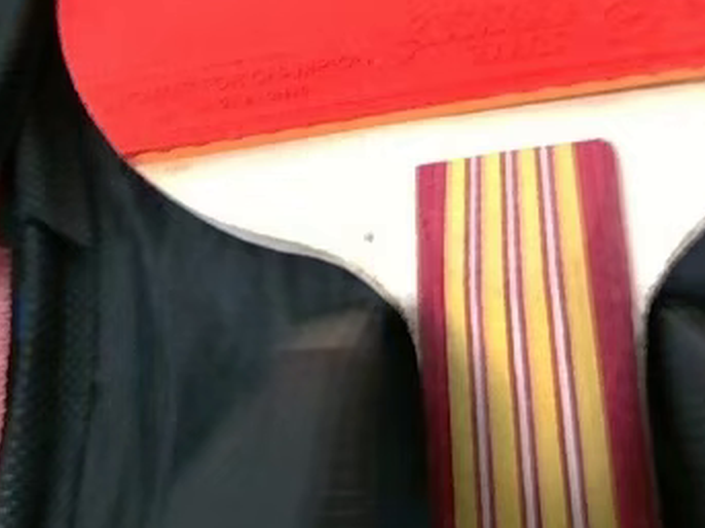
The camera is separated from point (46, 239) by 13.4 cm.
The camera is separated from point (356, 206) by 10.1 cm.
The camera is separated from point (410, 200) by 9.8 cm.
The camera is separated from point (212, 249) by 11.2 cm.
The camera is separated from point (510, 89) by 10.1 cm.
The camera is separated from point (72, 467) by 12.2 cm.
